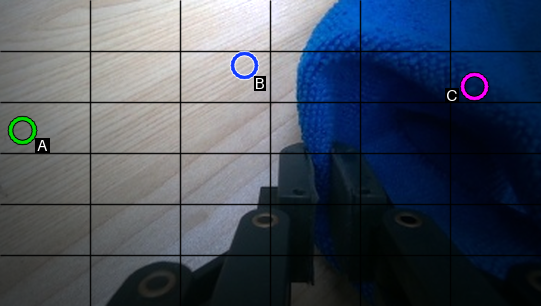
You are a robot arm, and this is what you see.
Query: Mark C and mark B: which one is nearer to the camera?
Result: Mark C
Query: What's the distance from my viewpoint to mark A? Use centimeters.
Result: 13.4 centimetres
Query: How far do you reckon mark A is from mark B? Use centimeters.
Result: 9.5 centimetres
